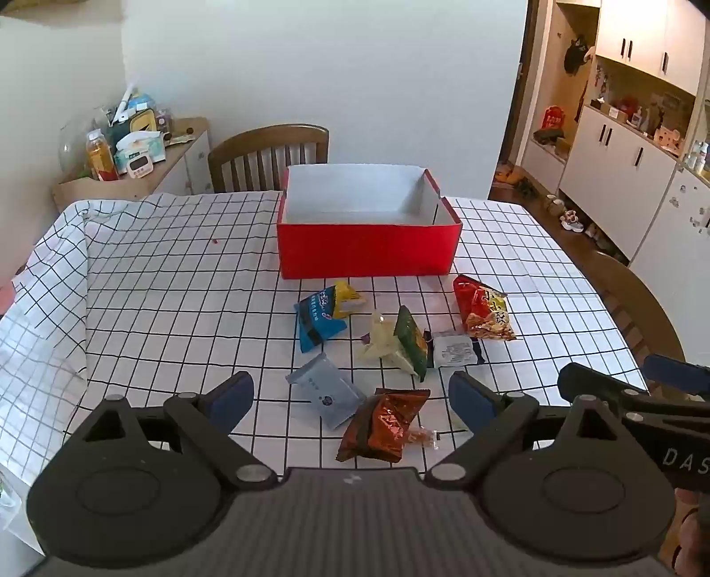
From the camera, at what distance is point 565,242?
2091mm

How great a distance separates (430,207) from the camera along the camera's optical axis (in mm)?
606

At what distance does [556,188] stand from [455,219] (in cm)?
259.4

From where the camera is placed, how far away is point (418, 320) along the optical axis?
1.581ft

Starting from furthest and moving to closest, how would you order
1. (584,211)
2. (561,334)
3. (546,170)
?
(546,170) → (584,211) → (561,334)

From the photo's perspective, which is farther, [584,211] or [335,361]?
[584,211]

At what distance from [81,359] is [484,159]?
63.24 inches

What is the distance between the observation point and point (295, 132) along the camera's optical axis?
1.060m

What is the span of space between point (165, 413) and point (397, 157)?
143.5 centimetres

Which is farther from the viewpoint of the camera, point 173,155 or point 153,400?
point 173,155

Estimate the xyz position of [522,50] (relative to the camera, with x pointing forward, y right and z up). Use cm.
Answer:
(214.6, 159.2, 229.2)

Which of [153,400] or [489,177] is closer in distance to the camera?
[153,400]

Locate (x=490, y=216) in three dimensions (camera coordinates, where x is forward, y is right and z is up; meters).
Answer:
(0.716, 0.324, 0.187)

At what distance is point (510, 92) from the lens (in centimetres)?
111.7

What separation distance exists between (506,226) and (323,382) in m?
0.564

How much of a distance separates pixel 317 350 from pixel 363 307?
102 millimetres

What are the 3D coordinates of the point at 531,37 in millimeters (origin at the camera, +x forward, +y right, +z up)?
(2024, 1663, 2400)

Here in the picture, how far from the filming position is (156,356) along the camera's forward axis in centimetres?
40.2

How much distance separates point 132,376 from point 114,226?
1.417 ft

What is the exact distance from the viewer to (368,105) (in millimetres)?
1160

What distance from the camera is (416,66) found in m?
1.046

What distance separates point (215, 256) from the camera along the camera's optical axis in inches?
22.13

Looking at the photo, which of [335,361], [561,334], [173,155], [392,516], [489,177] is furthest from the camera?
[489,177]
